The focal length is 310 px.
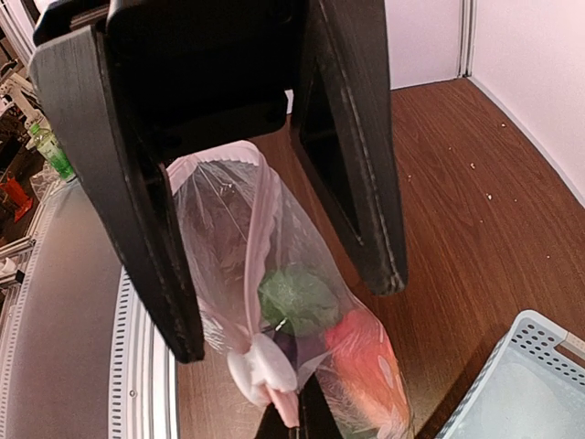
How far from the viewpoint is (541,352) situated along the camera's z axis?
256 mm

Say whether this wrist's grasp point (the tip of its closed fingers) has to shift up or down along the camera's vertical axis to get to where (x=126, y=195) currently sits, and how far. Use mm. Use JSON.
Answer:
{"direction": "up", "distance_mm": 59}

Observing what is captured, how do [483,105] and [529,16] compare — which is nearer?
[529,16]

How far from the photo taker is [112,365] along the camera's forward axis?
1.295 feet

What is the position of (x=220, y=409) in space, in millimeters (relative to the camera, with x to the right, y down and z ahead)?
(-98, 245, 336)

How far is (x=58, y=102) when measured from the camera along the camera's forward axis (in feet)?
0.153

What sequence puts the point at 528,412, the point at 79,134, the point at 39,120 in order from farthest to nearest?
1. the point at 39,120
2. the point at 528,412
3. the point at 79,134

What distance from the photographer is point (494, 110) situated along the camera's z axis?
1.832 ft

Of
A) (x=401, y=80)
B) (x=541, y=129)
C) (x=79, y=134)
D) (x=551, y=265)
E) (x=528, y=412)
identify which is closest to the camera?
(x=79, y=134)

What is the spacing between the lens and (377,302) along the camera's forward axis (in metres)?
0.384

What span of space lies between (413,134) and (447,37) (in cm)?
32.4

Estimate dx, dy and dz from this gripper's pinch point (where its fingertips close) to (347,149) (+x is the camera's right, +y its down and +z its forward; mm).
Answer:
(9, -69, -27)

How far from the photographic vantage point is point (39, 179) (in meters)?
0.756

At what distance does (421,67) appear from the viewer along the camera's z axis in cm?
67.1

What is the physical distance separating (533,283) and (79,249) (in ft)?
2.768

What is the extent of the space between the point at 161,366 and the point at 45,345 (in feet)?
1.013

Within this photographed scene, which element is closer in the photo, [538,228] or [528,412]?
[528,412]

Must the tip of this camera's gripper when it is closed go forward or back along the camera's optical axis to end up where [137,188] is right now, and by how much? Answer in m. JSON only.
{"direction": "back", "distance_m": 0.038}

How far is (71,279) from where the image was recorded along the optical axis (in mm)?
521

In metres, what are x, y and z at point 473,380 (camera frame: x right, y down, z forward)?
(0.210, 0.193, 0.293)

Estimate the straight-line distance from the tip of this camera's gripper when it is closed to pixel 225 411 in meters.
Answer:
0.322

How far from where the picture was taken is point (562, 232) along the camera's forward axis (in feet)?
1.198

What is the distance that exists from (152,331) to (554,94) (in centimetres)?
81.2

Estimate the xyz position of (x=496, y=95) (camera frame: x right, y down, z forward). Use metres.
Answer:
(0.476, -0.290, 0.594)

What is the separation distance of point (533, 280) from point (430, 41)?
1.917 ft

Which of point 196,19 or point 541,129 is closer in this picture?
point 196,19

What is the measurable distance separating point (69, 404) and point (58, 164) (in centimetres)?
67.0
